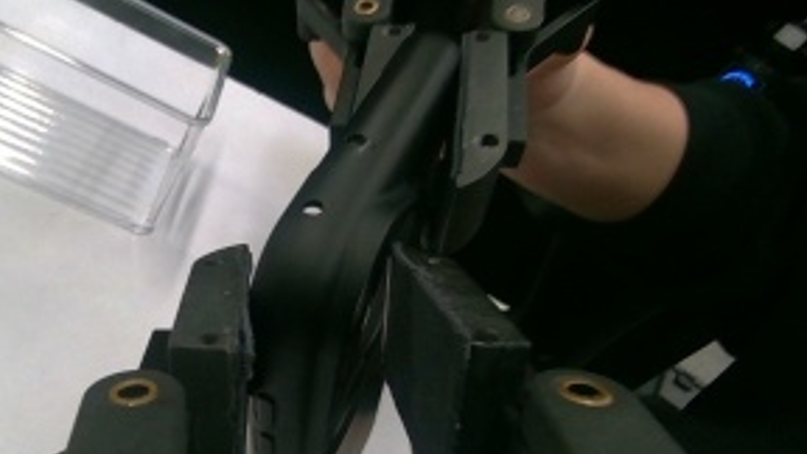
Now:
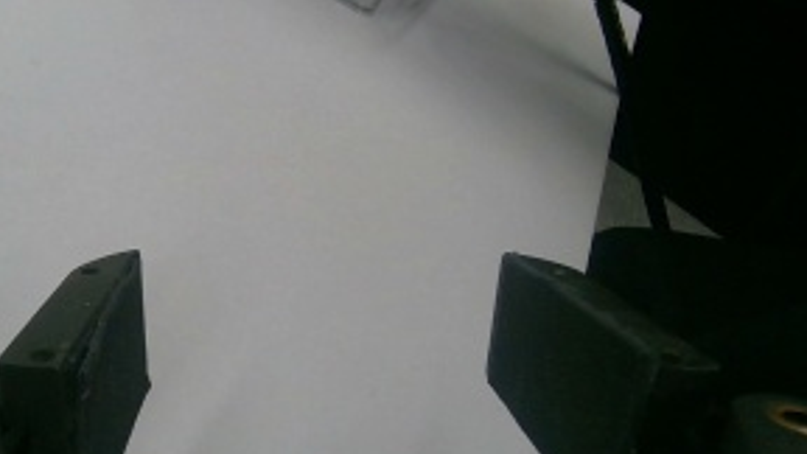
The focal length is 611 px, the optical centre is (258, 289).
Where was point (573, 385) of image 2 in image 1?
on the gripper
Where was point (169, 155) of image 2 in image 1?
out of view
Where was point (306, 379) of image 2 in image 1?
out of view
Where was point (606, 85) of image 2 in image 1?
hidden
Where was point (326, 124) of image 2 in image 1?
hidden
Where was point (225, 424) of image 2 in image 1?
out of view
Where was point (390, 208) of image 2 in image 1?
out of view
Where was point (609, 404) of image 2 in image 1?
on the gripper
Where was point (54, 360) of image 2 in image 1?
on the gripper
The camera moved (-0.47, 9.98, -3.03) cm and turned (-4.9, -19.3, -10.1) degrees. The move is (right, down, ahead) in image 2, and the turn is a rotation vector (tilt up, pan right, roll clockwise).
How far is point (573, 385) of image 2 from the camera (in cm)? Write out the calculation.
Same point in image 1: it moves with the camera, so can't triangulate
Depth by eye: about 8.4 cm
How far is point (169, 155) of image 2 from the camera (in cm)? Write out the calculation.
Same point in image 1: out of view, so can't triangulate
Depth by eye: about 24.0 cm
